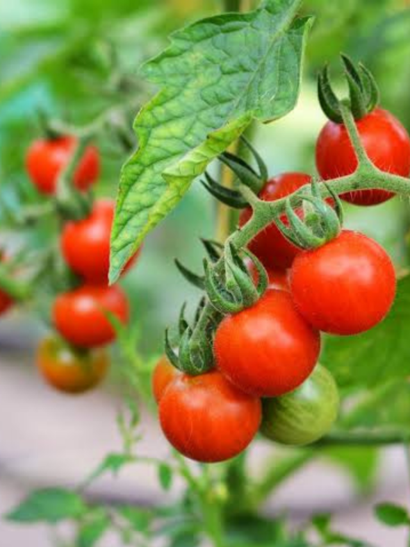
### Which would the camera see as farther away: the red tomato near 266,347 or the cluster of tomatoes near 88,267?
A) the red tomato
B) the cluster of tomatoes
B

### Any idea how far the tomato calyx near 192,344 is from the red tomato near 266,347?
2.6 centimeters.

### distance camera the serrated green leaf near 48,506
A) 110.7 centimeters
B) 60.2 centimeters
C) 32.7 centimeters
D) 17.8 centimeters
B

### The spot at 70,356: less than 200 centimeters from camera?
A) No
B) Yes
B

